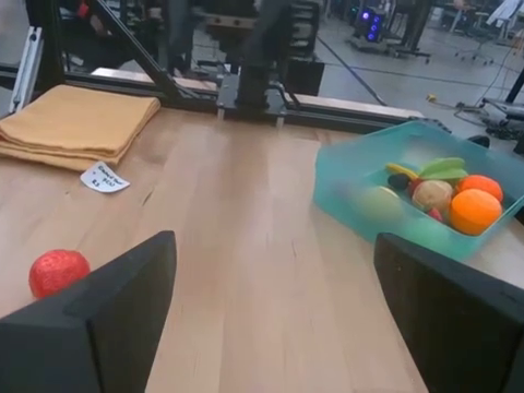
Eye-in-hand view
The small white tag at [102, 180] sits on which side of the fingers, left or right? Answer in a sentence. With the gripper as reference, the small white tag at [102, 180] sits to the left.
Estimate how much forward motion is left before the fingertips draw level with the small white tag at [102, 180]. Answer in a sentence. Looking down the gripper's axis, the fingertips are behind the small white tag at [102, 180] by 11.8 in.
